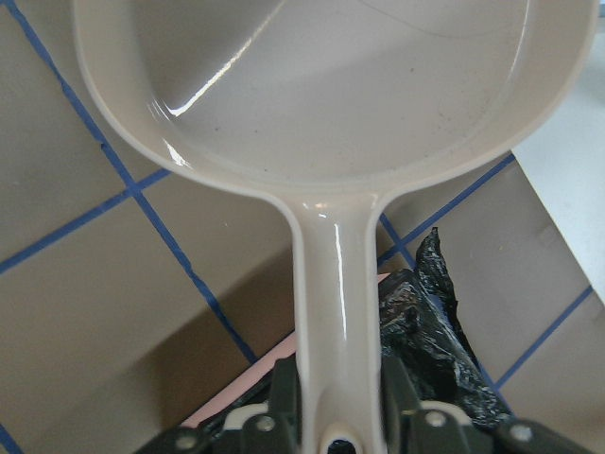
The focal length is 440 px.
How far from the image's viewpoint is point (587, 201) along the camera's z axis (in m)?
0.64

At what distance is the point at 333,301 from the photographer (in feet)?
0.54

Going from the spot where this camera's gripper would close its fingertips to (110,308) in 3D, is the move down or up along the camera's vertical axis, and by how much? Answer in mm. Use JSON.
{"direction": "down", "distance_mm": 28}

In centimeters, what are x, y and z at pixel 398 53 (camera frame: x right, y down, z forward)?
(4.9, -9.1, 23.0)

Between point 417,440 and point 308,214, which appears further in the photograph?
point 308,214

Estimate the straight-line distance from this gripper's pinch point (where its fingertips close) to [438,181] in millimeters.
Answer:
89

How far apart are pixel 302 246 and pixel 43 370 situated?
39.8 cm

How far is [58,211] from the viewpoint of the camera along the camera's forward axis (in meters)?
0.45

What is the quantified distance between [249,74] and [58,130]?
0.32m

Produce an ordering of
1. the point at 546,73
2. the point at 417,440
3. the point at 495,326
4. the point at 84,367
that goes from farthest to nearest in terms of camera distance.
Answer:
the point at 495,326, the point at 84,367, the point at 546,73, the point at 417,440

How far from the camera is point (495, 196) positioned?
597 millimetres

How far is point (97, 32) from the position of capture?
0.20 m

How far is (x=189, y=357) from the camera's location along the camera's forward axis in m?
0.47

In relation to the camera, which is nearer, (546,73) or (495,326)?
(546,73)

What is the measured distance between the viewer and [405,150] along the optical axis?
8.75 inches

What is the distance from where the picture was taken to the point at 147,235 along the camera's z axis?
1.554 ft

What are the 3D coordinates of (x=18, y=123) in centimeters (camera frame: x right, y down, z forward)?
(-29.6, -10.7, 45.3)

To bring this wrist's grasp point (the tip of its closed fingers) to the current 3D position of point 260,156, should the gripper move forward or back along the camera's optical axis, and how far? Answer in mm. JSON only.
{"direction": "forward", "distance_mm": 67}

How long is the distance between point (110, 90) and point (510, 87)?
189 mm

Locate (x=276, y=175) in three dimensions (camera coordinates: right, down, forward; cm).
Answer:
(-1.4, -2.6, 22.4)

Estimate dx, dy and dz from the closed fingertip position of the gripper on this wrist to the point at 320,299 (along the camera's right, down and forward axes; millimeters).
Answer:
(-6, -30, 5)

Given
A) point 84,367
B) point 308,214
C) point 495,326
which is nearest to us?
point 308,214

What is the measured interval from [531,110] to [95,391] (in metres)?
0.46

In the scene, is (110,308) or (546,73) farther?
(110,308)

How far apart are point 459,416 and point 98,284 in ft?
1.40

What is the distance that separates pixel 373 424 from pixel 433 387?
31.7 cm

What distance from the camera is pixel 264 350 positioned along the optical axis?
1.616ft
